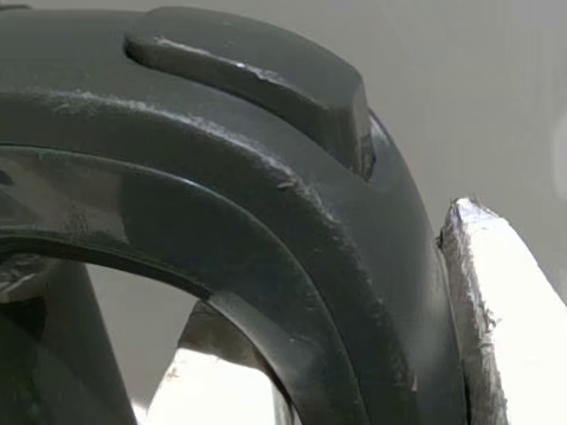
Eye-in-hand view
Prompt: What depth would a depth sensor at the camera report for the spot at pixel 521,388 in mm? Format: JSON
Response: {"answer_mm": 80}

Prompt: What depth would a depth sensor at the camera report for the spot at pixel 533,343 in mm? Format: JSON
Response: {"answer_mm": 86}

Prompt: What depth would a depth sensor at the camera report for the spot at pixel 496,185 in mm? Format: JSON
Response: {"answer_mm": 394}

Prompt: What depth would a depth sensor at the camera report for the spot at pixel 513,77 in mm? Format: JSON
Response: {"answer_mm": 370}

